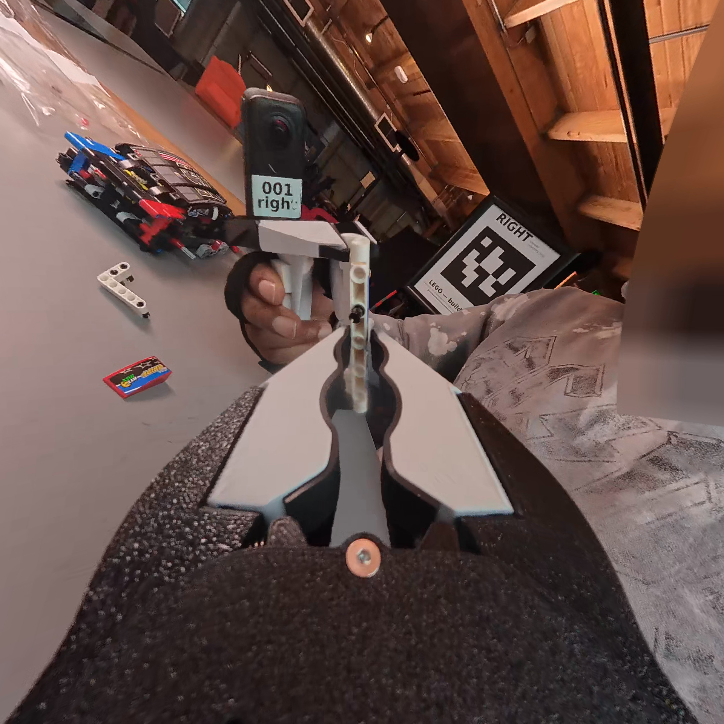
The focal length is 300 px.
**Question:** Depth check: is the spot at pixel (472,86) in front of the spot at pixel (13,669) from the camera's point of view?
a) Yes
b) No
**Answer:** b

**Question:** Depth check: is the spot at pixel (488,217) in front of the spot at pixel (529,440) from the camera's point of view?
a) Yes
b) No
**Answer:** b

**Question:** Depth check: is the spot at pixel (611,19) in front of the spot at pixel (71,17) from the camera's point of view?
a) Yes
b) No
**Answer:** b

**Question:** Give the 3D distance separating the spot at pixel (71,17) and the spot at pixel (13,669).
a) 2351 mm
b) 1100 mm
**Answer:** b

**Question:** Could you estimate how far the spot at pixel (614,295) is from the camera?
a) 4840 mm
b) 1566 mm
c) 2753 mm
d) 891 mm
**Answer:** a

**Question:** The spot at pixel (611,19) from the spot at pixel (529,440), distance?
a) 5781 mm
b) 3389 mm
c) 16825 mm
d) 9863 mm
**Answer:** b

